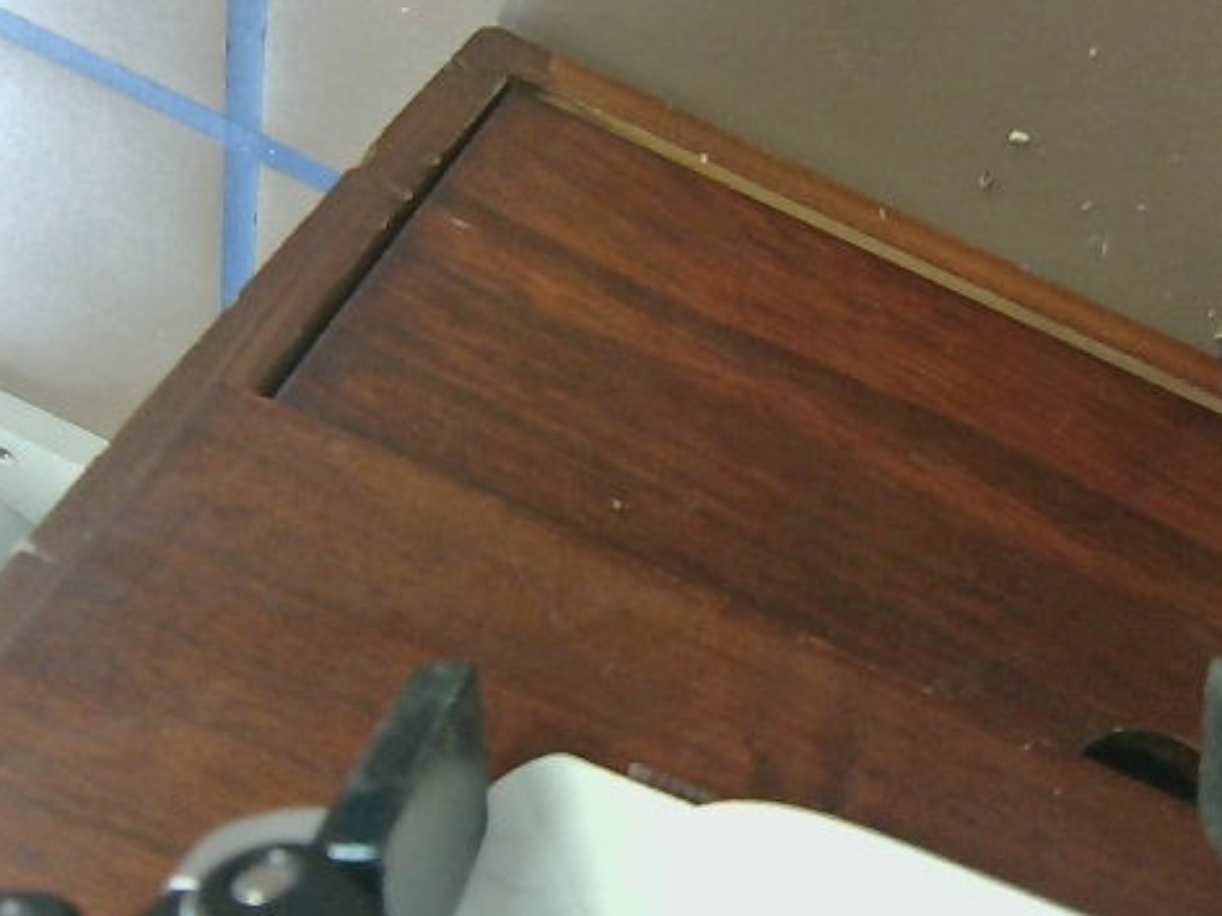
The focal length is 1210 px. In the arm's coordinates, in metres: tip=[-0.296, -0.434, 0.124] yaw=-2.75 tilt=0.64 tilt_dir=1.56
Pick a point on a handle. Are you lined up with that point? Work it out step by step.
Handle: at (686, 901)
Spot straight below the gripper: (842, 670)
Gap right in the image ≈ -0.011 m
Gap up in the image ≈ -0.002 m
Image right, in the arm's axes = (cos(yaw), sin(yaw)) = (cos(-2.75), sin(-2.75)) = (-0.924, -0.382)
Image up, in the arm's axes = (-sin(yaw), cos(yaw)) = (0.382, -0.924)
Move = gap right × image right + gap up × image up = -0.011 × (-0.924, -0.382) + (-0.002) × (0.382, -0.924) = (0.009, 0.006) m
New position = tip + move = (-0.296, -0.434) + (0.009, 0.006) = (-0.287, -0.428) m
Length of the move = √(0.009² + 0.006²) = 0.011 m
Lined up (within 0.02 m)? 0.011 < 0.02, so yes
